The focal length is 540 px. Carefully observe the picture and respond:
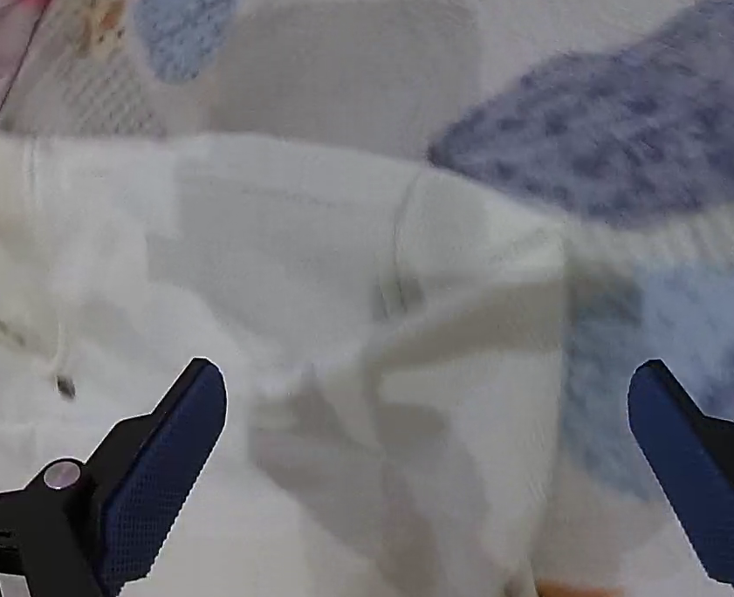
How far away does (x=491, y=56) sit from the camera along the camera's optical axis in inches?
4.83

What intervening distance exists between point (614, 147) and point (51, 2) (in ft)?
0.75

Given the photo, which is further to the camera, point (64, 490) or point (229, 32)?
point (229, 32)

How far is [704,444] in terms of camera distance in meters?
0.07

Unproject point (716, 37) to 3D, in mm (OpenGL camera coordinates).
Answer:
(83, 60, -95)

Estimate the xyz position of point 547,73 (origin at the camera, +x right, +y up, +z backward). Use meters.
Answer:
(0.045, 0.055, -0.118)

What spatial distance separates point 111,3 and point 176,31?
0.04m

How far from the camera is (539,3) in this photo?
0.11m

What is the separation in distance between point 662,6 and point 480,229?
0.248 feet

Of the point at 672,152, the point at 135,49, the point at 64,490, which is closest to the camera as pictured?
the point at 64,490

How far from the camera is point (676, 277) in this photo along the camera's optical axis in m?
0.12

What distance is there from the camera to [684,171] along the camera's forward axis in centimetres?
11.1

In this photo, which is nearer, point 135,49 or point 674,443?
point 674,443

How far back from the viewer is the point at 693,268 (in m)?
0.12

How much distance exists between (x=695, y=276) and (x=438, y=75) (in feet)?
0.28

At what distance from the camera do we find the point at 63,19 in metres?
0.17

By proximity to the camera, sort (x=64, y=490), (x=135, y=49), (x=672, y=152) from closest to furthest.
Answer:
(x=64, y=490) → (x=672, y=152) → (x=135, y=49)

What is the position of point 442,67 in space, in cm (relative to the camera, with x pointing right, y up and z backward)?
(1.9, 6.0, -12.9)

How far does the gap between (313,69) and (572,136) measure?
7.5 centimetres

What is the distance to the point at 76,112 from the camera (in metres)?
0.18

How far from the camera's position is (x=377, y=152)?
0.14 metres

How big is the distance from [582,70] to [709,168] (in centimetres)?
4.1
